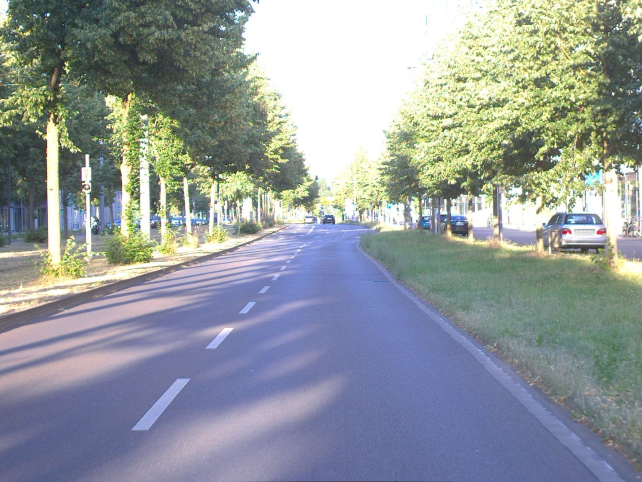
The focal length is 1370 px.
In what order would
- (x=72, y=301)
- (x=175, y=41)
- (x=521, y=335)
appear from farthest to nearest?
1. (x=175, y=41)
2. (x=72, y=301)
3. (x=521, y=335)

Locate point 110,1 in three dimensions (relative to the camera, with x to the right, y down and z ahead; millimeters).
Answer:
(-4251, -4803, 27870)

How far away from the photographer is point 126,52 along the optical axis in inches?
1060

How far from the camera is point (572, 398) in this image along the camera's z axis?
1067 cm

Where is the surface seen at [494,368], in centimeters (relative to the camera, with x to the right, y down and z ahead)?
(168, 123, 1335)

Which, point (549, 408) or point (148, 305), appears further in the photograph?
point (148, 305)

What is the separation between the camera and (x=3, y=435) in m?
9.38

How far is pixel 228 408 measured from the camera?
1072 cm

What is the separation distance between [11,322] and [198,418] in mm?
8874

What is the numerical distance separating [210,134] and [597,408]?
39718 millimetres

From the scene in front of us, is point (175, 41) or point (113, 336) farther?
point (175, 41)

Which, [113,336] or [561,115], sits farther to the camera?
[561,115]

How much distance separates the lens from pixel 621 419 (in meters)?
9.30

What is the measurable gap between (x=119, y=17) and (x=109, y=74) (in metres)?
1.22

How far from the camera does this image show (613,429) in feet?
29.8

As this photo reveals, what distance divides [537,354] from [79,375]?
440 cm

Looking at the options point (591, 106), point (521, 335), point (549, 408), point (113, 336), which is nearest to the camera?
point (549, 408)

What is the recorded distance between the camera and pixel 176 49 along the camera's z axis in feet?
93.6

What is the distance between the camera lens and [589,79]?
29.4 m

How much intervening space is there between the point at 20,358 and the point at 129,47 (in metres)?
13.6

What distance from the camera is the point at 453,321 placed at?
19414 mm

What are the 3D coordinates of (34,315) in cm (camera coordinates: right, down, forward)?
(-409, 105, 1972)

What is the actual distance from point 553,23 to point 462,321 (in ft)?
35.2
